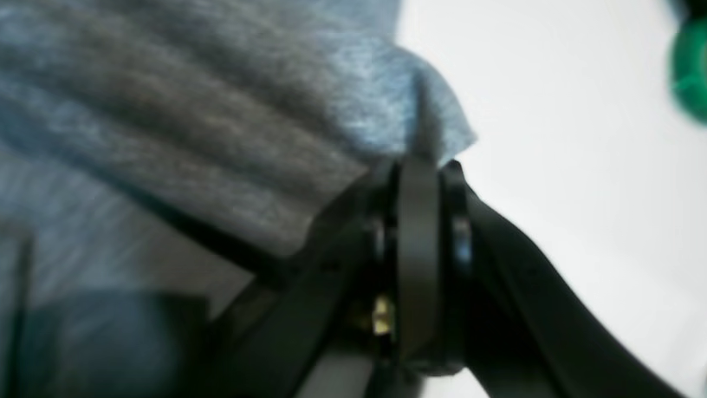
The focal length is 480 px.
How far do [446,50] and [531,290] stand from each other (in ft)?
0.39

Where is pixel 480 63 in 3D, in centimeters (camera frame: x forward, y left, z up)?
(17.4, -4.7, 5.0)

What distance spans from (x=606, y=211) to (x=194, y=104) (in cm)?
16.3

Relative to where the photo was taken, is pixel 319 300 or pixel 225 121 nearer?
pixel 319 300

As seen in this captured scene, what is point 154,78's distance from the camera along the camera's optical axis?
0.401ft

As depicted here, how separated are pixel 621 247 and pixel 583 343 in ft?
0.51

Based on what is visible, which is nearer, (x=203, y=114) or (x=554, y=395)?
(x=554, y=395)

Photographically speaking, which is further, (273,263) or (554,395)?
(273,263)

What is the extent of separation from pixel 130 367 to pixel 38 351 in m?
0.02

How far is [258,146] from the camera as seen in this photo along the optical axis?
0.421 ft

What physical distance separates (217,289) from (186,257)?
0.01m

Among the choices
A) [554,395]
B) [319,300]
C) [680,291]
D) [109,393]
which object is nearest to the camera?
[554,395]

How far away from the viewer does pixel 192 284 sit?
12.6 cm

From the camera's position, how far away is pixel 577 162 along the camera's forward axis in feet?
0.61

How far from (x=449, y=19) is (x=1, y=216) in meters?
0.14

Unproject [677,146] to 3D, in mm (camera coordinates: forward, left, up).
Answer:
(208, -154, 26)

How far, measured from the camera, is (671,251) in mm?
204

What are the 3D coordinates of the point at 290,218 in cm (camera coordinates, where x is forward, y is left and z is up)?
(13.2, 1.6, -0.5)

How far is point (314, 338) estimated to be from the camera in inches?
2.73

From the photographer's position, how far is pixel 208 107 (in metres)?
0.13

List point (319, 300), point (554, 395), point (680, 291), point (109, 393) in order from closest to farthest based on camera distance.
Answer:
point (554, 395) → point (319, 300) → point (109, 393) → point (680, 291)

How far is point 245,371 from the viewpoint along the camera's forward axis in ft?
0.21

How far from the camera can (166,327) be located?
123 millimetres
